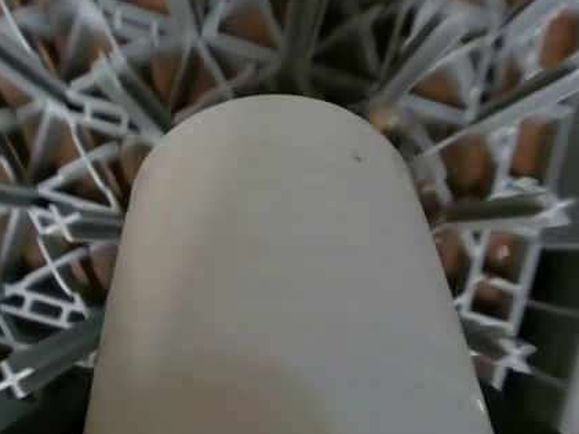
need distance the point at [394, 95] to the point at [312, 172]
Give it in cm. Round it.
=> Close to 15 cm.
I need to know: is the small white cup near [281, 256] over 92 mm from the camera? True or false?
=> false
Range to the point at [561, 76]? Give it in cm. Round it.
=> The point at [561, 76] sits about 17 cm away.
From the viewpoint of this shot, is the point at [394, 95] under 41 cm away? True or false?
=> true
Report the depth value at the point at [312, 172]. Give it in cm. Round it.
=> About 8 cm.
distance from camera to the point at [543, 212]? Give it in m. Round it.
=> That's 0.16 m.
